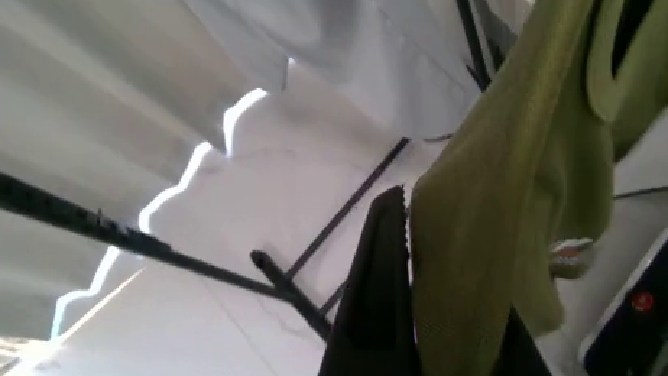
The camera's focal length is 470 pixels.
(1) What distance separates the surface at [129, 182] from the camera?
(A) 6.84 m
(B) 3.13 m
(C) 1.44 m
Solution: C
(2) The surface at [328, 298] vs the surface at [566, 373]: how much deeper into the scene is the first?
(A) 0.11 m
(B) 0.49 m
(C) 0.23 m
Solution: B
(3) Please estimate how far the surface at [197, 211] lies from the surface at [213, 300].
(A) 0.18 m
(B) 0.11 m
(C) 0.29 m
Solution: C
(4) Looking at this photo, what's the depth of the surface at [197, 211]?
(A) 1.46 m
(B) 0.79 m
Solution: A
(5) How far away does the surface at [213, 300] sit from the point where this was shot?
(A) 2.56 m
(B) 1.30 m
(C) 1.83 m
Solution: B
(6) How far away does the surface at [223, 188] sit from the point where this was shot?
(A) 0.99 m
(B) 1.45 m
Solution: B
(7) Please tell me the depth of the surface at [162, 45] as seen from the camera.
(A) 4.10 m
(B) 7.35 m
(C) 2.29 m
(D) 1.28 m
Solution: D
